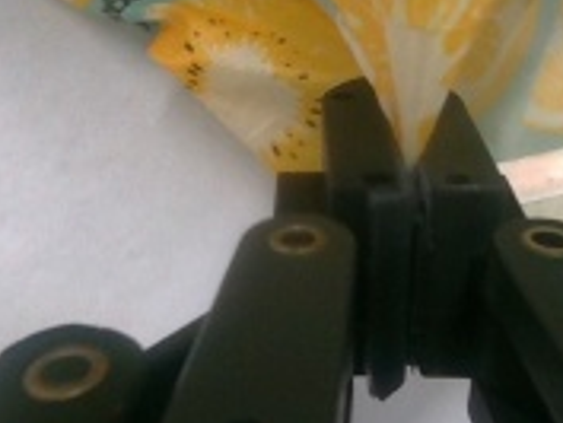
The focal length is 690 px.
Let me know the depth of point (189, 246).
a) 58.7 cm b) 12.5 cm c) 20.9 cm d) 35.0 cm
b
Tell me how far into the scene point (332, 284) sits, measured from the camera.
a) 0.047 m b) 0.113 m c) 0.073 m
c
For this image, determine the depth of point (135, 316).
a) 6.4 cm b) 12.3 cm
b
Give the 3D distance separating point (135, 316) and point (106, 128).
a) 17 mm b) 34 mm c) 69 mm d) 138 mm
b
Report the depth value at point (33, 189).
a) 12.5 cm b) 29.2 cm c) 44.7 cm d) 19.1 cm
a
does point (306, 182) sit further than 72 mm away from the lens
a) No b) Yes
b
